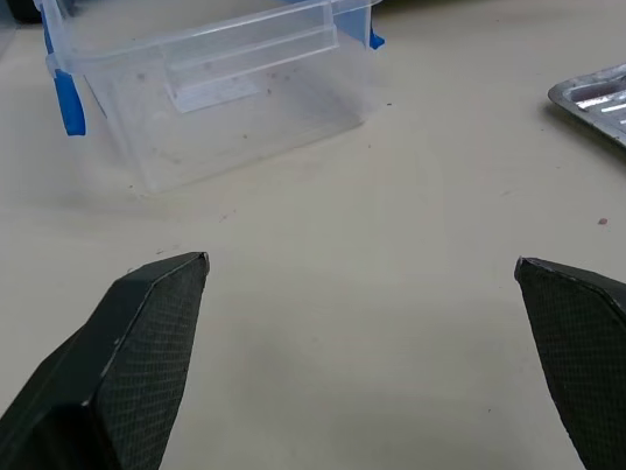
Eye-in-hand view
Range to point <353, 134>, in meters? Approx. 0.221m
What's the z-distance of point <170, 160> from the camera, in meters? Approx. 0.213m
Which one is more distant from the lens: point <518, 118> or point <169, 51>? Point <518, 118>
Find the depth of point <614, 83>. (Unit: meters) Approx. 0.220m
